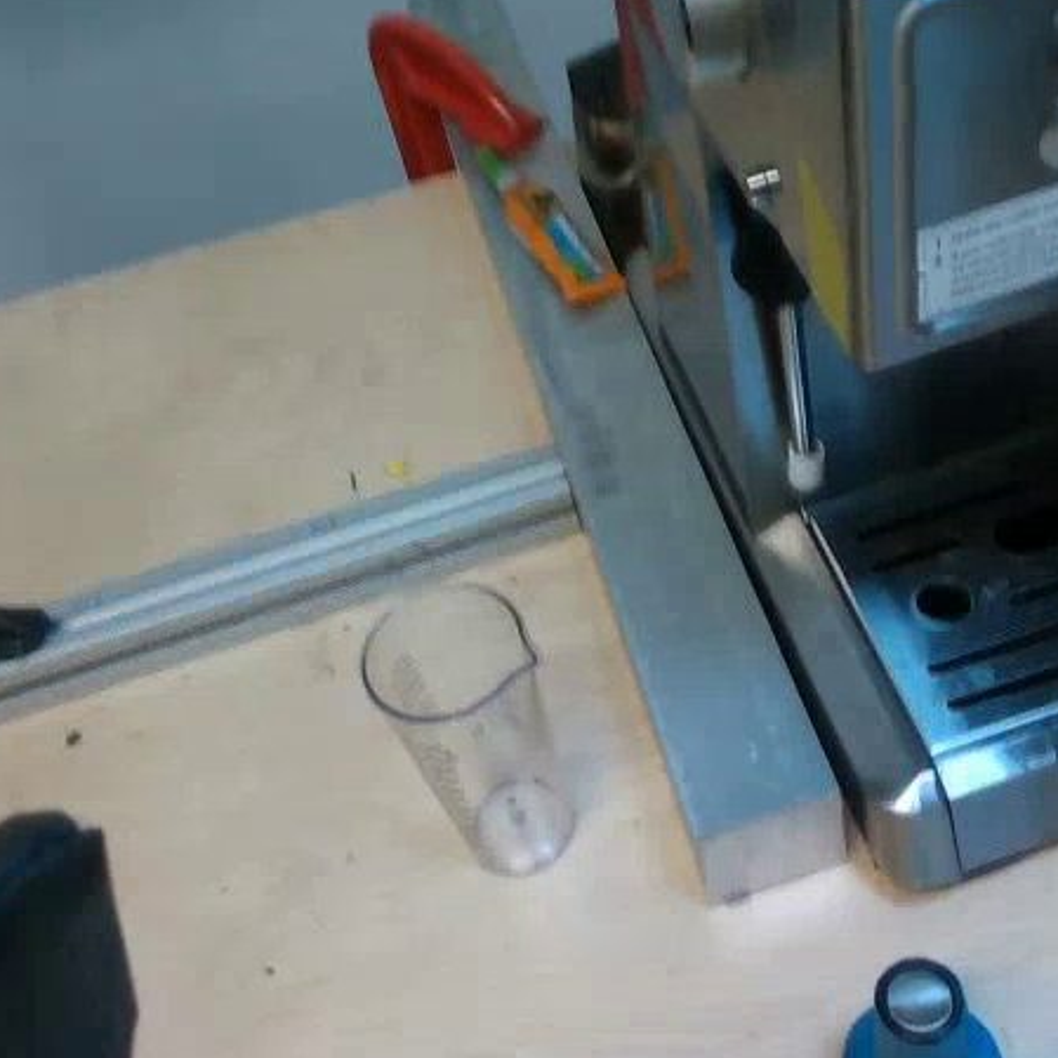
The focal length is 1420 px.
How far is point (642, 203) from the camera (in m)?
0.621
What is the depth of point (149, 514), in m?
0.664
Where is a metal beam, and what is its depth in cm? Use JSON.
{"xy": [665, 609], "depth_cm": 52.0}
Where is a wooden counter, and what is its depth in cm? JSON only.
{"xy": [229, 373], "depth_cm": 71.6}
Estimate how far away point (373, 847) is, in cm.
53.8
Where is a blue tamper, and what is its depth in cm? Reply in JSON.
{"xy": [920, 1045], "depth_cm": 39.4}
